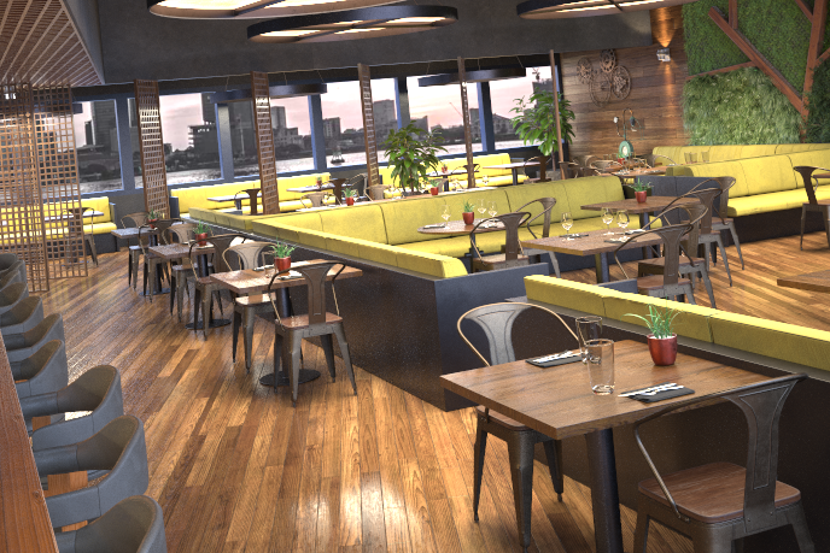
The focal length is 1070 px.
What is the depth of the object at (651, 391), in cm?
370.6
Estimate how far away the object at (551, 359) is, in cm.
433.5
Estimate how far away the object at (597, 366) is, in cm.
378.5
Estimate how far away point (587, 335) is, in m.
4.156
